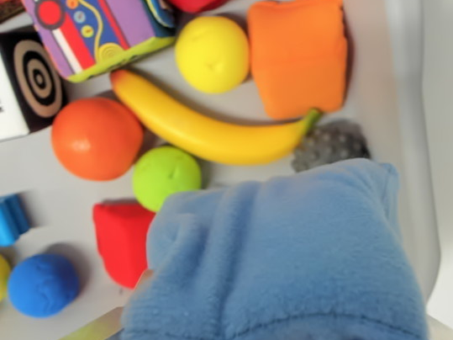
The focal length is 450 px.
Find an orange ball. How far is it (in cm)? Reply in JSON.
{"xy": [97, 135], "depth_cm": 34.8}
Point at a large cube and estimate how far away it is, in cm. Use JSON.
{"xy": [99, 17], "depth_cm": 30.7}
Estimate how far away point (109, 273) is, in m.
0.423
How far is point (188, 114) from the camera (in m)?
0.376
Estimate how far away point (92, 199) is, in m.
0.428
